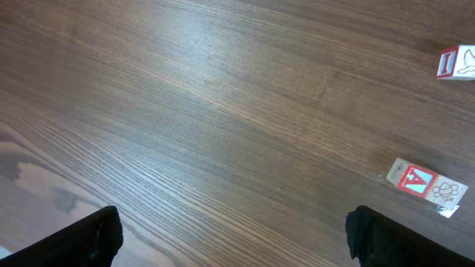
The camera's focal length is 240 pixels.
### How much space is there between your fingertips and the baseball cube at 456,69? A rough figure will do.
about 0.27 metres

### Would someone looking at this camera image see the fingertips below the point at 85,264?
no

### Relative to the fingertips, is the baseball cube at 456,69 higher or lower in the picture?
higher

